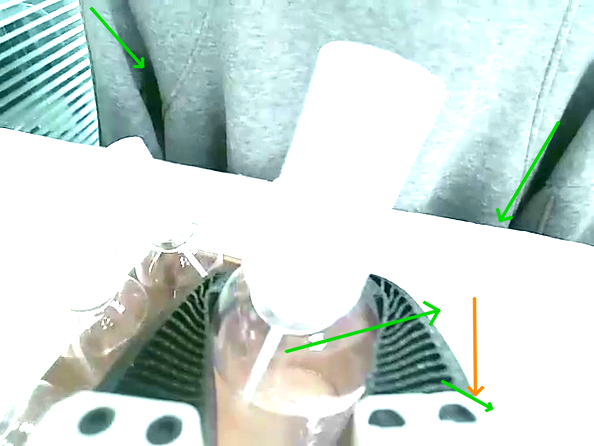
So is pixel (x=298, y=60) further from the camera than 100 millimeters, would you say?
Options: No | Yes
Yes
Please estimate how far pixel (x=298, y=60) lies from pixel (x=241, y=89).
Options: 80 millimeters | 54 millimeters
54 millimeters
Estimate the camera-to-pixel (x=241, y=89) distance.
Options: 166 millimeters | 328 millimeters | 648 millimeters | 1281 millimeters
328 millimeters
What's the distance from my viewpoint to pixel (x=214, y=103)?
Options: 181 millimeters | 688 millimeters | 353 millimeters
353 millimeters
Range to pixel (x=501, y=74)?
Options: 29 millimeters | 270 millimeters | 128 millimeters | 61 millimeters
270 millimeters
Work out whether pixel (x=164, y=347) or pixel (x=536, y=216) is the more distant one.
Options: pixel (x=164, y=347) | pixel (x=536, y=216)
pixel (x=536, y=216)
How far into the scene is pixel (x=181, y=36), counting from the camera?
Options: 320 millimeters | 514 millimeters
320 millimeters
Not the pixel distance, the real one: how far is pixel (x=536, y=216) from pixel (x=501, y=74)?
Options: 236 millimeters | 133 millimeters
133 millimeters
